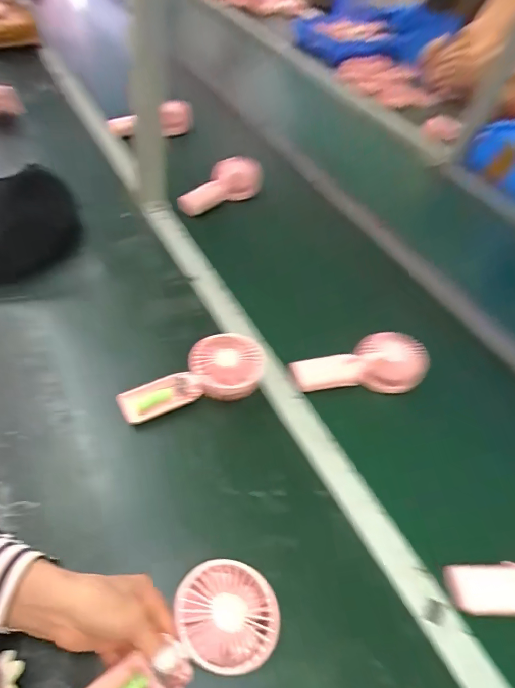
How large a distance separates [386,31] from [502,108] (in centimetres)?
51.7

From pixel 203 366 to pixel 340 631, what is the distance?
12.92 inches

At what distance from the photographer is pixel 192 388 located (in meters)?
0.490

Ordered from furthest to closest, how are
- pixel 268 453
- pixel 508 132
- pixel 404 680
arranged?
pixel 508 132
pixel 268 453
pixel 404 680

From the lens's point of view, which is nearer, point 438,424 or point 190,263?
point 438,424

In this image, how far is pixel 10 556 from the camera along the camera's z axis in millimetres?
278

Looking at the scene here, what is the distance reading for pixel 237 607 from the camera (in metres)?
0.314

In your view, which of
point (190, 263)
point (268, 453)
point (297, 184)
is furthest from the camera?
point (297, 184)

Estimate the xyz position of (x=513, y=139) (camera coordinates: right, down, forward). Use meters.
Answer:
(0.588, -0.457, 1.124)

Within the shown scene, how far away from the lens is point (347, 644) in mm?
354

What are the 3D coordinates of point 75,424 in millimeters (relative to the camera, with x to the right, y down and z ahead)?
(-223, 100, 449)

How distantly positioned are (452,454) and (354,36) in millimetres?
1470

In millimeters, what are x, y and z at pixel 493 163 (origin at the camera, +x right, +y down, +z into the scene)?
(572, -426, 1171)

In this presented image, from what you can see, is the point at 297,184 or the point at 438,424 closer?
the point at 438,424

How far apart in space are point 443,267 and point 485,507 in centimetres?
67.9

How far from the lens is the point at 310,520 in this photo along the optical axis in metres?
0.425

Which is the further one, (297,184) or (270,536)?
(297,184)

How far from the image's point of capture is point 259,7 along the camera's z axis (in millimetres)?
1711

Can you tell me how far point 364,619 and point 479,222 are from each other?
939 mm

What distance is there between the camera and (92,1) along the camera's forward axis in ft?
4.871

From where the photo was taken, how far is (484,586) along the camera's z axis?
0.420 meters

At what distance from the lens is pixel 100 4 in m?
1.466

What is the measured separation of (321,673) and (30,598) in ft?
0.885
